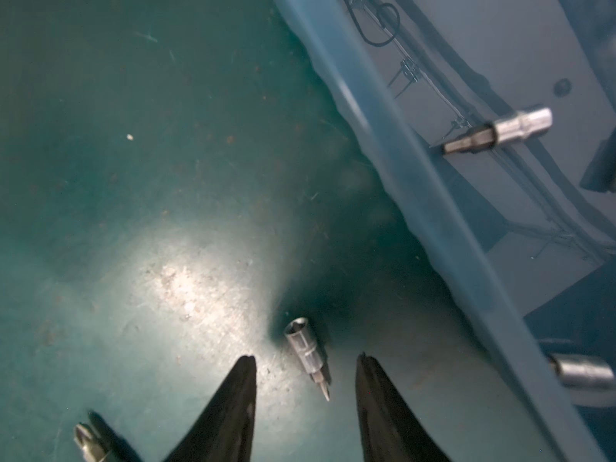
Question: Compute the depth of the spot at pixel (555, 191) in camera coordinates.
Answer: about 0.108 meters

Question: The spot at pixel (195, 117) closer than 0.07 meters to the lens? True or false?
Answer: false

